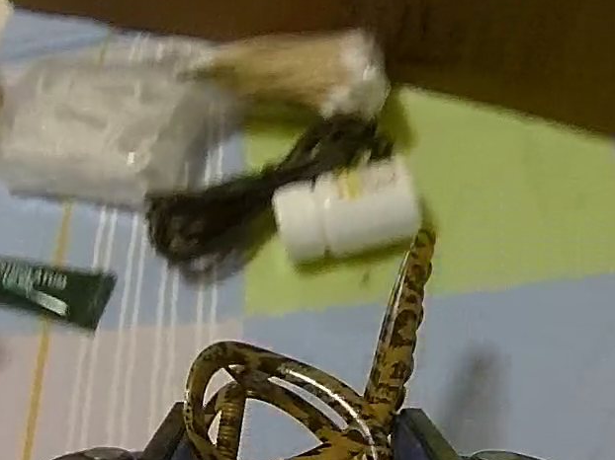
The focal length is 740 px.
If a flashlight at the green tube were aimed straight at the white bottle near [350, 211], which way across the photo would its beam point, right or left?
Right
If the beige tassel were mistakenly moved to exactly where the green tube is, would it shift to the left or right?
Left
